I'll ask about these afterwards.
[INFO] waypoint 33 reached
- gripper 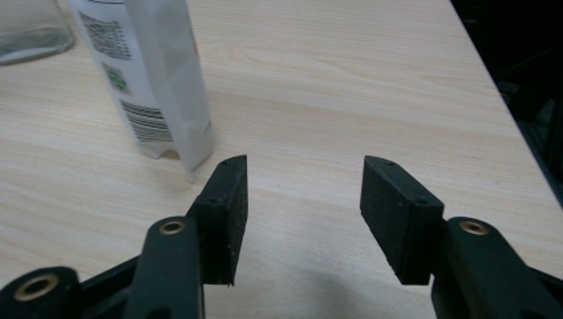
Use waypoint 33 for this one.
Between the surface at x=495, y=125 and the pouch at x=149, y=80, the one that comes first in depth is the pouch at x=149, y=80.
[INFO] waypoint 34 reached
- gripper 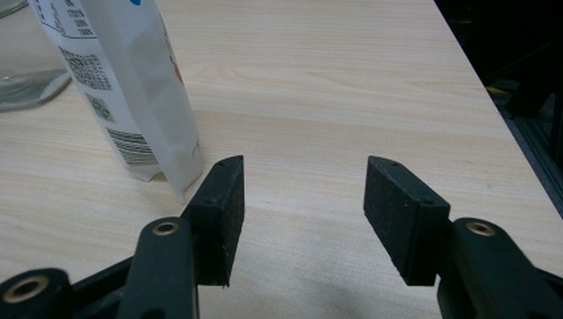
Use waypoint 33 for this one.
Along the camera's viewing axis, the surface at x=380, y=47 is 275 mm out.
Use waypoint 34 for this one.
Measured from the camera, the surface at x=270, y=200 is 157 mm away.
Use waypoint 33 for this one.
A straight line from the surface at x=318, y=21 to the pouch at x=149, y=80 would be 255 mm long.
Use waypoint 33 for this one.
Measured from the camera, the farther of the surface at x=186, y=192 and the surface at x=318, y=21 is the surface at x=318, y=21.
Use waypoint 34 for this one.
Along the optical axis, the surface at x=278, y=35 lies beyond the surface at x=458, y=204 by 172 mm.
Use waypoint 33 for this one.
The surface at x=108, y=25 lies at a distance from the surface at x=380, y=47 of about 241 mm.
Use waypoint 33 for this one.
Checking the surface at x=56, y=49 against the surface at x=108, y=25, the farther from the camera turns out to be the surface at x=56, y=49.
